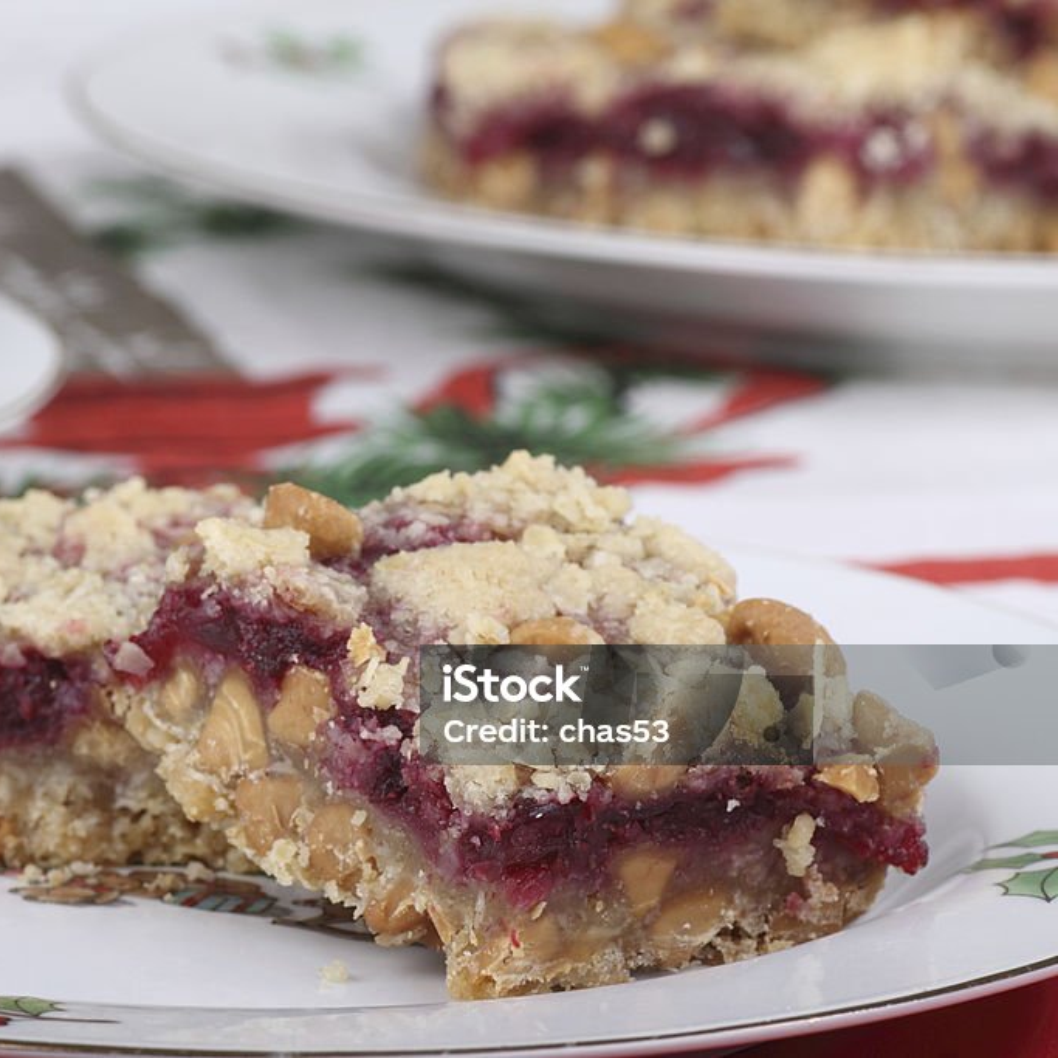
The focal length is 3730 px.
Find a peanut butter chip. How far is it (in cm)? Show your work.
Pixel: (315, 521)
Edges: (267, 493), (360, 546)
Span in pixels = sqrt((360 - 267)^2 + (546 - 493)^2) = 107 px
Actual span ≈ 1.0 cm
Depth = focal length * actual span / span in pixels = 3730 * 1.0 / 107 = 34.9 cm
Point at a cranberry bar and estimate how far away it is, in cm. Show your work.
Pixel: (505, 841)
Edges: (149, 625), (924, 860)
Span in pixels = sqrt((924 - 149)^2 + (860 - 625)^2) = 810 px
Actual span ≈ 7.3 cm
Depth = focal length * actual span / span in pixels = 3730 * 7.3 / 810 = 33.6 cm
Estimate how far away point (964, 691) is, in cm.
36.7
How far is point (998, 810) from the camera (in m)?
0.345
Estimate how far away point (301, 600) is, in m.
0.339
